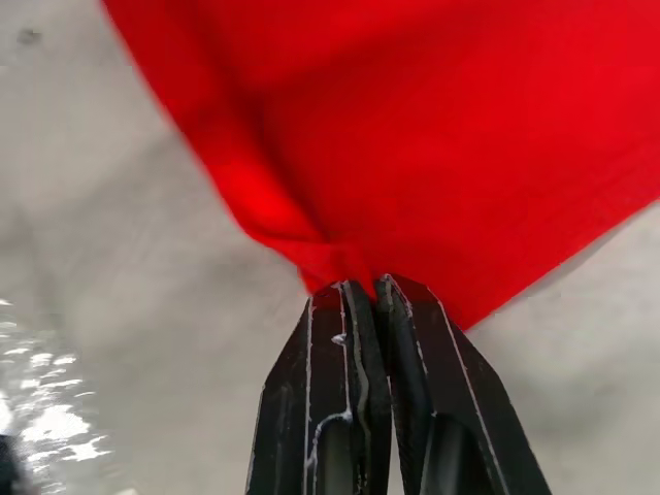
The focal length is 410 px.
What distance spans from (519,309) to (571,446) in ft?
0.112

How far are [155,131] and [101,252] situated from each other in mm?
46

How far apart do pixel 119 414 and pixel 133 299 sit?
0.032m

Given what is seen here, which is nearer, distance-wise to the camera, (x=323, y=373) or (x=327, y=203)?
(x=323, y=373)

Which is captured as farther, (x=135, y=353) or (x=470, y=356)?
(x=135, y=353)

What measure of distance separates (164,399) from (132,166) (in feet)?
0.253

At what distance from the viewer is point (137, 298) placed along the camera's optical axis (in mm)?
120

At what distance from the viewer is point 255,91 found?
0.132 m

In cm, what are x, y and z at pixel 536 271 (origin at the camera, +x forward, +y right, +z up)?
(11.0, 5.7, -0.7)

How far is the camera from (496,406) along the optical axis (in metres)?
0.059

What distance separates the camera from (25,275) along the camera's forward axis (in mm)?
125

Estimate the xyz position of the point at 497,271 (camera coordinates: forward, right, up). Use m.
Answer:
(0.109, 0.045, -0.007)

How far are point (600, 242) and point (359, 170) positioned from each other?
0.235 ft

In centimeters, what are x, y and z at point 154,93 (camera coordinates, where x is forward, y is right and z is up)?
(14.1, -6.2, 5.4)

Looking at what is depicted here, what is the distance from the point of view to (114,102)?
0.480 ft

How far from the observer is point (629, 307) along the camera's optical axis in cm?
10.6

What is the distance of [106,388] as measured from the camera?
0.112 meters

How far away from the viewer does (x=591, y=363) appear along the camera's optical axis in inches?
4.00

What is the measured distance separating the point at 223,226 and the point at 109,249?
1.44 inches

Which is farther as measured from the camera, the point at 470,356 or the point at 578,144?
the point at 578,144

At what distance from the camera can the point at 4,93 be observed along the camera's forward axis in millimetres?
155
